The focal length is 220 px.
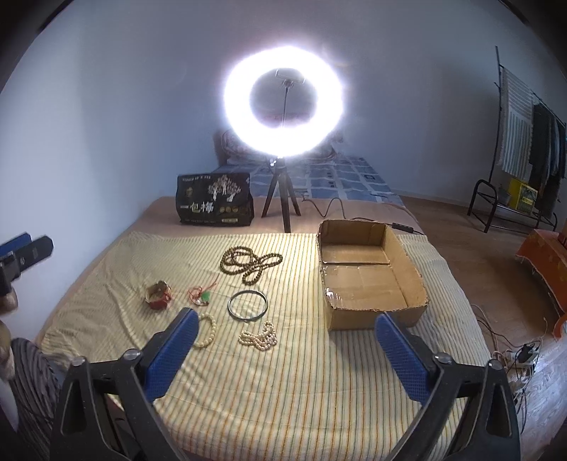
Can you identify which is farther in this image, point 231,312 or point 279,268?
point 279,268

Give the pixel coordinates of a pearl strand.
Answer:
(259, 337)

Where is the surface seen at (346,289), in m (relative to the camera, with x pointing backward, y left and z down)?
(-0.395, -0.115, 0.082)

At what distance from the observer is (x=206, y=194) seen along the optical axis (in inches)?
23.38

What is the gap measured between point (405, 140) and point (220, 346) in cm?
194.8

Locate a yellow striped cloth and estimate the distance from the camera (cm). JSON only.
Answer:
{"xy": [284, 383], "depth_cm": 25.6}

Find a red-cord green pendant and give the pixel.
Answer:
[203, 296]

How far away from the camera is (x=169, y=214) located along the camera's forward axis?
693 millimetres

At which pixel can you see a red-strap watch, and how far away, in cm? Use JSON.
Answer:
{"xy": [158, 294], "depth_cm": 38.3}

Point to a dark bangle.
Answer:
(247, 305)

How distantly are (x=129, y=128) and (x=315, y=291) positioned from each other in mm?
805

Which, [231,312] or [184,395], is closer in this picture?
[184,395]

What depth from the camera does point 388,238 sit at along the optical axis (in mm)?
469

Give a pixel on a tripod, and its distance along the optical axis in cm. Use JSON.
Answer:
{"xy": [284, 106], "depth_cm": 44.2}

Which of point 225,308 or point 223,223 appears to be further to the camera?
point 223,223

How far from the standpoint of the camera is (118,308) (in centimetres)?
34.3

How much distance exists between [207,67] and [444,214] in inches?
81.52

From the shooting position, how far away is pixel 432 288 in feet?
1.261

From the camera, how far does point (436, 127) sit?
1.345 metres

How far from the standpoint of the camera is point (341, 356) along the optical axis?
287 mm

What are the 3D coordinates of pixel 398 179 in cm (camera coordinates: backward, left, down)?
(-170.4, -101.2, -59.7)

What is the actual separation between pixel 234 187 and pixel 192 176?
0.460ft

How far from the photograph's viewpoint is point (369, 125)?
58.93 inches
